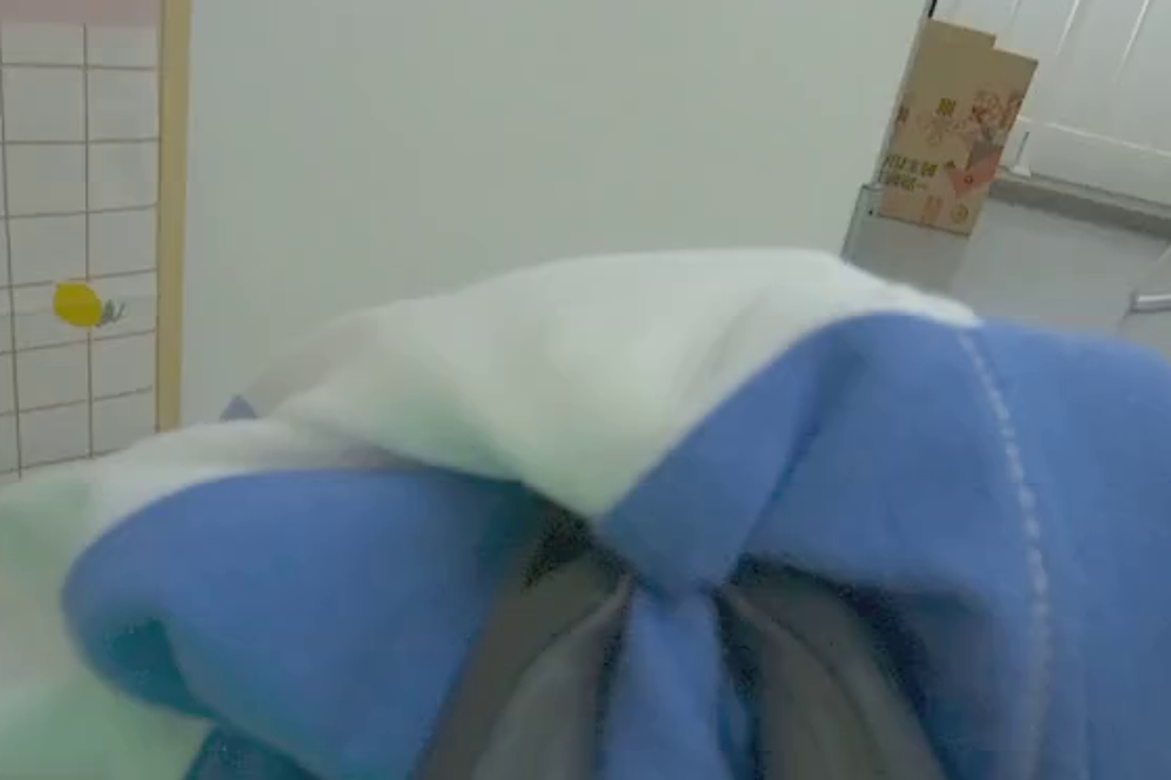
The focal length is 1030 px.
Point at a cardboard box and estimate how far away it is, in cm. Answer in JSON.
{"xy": [967, 78], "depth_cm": 283.7}
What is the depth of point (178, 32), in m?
0.675
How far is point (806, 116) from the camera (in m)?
1.506
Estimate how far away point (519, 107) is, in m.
1.142
